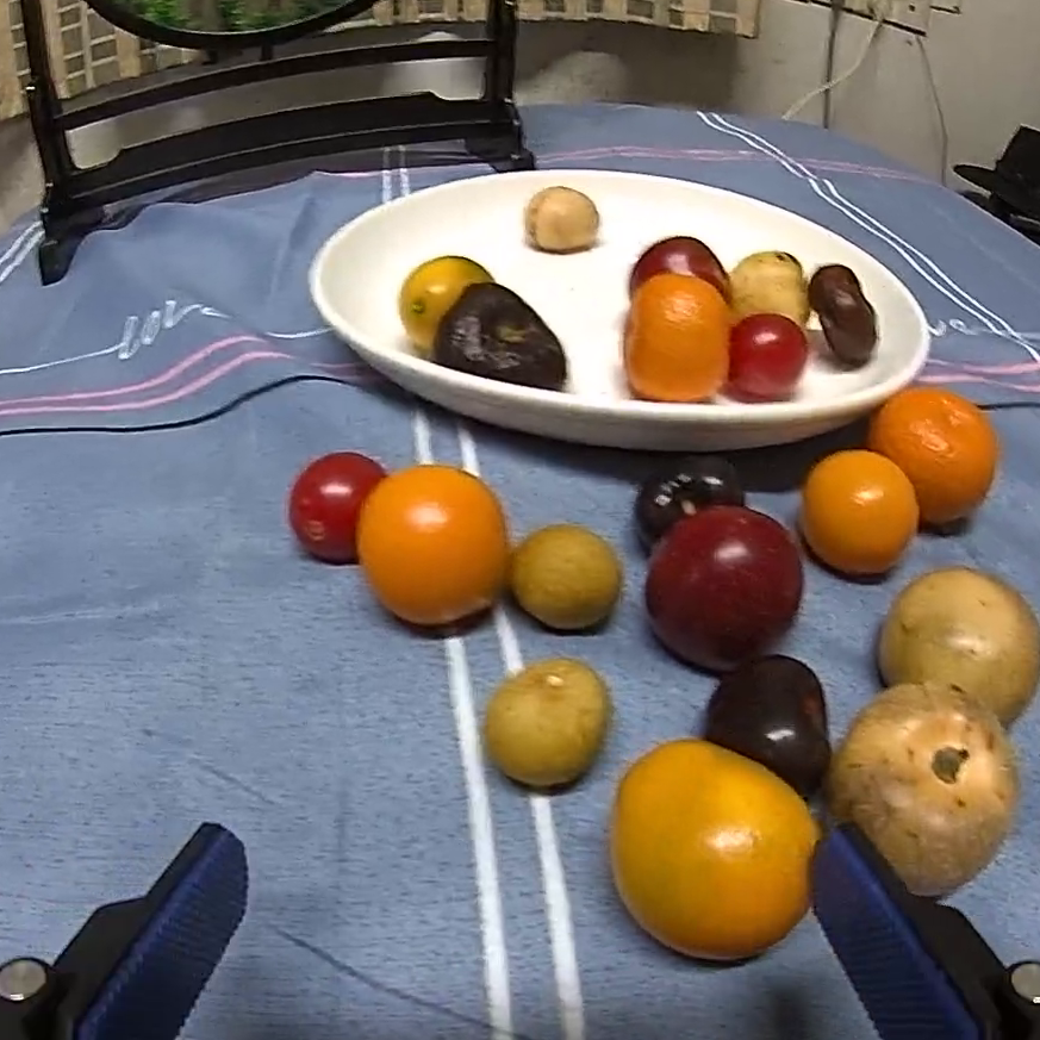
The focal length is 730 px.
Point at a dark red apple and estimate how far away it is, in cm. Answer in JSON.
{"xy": [723, 586], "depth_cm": 16.0}
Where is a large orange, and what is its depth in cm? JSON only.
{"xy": [711, 848], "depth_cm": 11.4}
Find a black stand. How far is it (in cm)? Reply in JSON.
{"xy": [276, 24], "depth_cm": 36.5}
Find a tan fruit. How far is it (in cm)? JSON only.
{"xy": [926, 783], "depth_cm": 12.5}
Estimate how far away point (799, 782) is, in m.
0.138
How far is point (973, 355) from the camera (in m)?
0.293
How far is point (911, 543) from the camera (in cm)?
21.0
